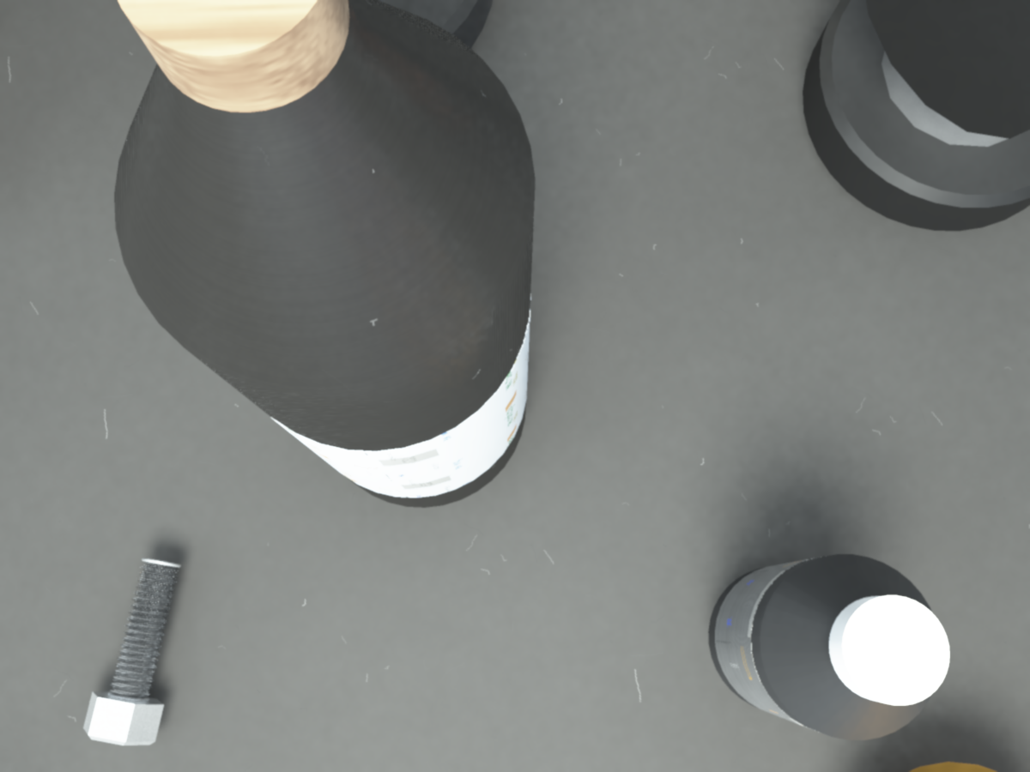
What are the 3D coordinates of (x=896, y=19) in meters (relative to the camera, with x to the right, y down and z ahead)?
(0.139, -0.133, 0.379)

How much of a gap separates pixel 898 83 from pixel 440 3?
0.194 m

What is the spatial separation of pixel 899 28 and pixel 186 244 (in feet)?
0.977

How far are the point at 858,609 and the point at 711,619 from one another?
0.130 m

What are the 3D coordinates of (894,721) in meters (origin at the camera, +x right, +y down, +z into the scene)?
(0.117, 0.104, 0.322)

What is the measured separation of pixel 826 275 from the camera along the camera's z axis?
457 mm

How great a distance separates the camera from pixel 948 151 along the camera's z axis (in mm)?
432

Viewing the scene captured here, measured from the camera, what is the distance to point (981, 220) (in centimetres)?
44.6

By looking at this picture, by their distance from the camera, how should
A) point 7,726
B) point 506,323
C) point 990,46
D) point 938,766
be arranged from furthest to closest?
1. point 7,726
2. point 938,766
3. point 990,46
4. point 506,323

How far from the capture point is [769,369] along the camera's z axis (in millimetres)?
448

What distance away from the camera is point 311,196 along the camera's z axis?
6.75 inches

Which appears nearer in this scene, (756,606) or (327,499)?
(756,606)

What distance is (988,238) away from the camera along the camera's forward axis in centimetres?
46.0

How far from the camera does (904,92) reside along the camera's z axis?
426 millimetres

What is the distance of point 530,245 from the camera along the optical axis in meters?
0.227

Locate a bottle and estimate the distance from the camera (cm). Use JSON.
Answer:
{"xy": [338, 230], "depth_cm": 17.8}

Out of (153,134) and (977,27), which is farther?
(977,27)

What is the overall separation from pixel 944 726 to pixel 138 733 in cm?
31.6
